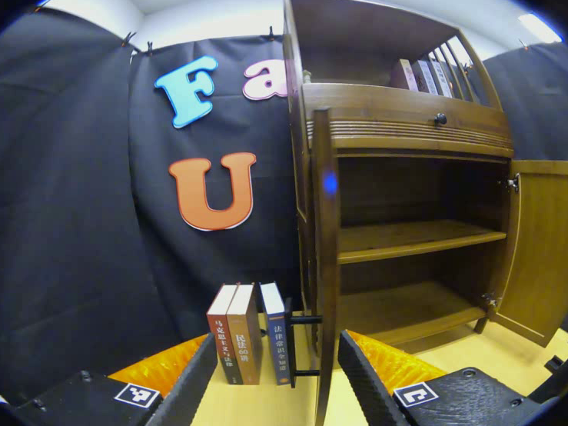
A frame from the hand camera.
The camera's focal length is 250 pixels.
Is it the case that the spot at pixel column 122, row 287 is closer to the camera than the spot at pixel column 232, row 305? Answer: No.
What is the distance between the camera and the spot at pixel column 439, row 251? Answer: 81.5 cm.
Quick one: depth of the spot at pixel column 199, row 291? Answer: 86.1 cm.
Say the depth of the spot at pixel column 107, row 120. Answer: 60.7 cm.
